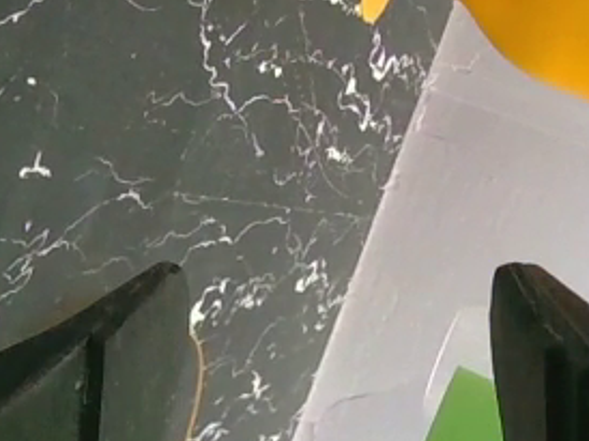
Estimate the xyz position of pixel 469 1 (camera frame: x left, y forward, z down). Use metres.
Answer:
(-0.107, 0.506, -0.135)

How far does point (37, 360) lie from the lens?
9.9cm

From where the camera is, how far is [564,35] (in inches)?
18.37

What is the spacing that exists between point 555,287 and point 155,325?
0.06m

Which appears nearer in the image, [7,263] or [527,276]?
[527,276]

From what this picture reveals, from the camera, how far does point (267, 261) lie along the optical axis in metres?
0.54

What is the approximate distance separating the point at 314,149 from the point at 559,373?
45.3cm

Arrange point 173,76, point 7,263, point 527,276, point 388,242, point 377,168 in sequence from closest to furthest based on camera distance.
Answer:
point 527,276 → point 7,263 → point 173,76 → point 377,168 → point 388,242

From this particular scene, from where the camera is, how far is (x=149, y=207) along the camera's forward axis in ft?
1.16

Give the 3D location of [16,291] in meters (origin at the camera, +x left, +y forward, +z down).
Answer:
(0.090, 0.288, 0.023)

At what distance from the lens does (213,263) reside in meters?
0.45

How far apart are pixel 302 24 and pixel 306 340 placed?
1.164 ft

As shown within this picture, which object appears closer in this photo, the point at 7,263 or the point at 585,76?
the point at 7,263

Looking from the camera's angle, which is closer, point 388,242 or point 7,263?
point 7,263

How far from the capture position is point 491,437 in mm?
234

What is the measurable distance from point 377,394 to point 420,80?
309 millimetres

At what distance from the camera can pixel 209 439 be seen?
565 mm

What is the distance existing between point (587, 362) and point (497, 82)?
2.467ft

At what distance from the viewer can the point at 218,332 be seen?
501 millimetres

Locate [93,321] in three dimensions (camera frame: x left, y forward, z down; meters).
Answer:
(0.026, 0.113, 0.013)

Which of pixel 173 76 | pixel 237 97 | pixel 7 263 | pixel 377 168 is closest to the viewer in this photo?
pixel 7 263

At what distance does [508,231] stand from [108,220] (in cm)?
55.5

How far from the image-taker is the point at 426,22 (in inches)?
28.17
